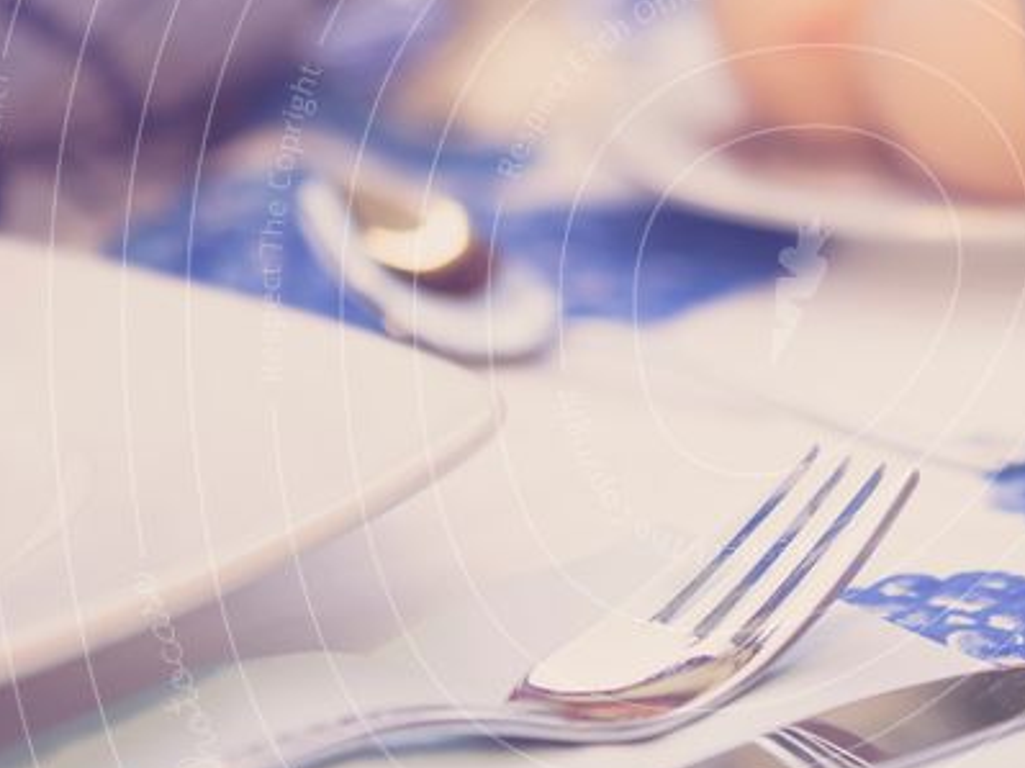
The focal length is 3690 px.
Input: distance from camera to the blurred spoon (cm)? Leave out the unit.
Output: 58.1
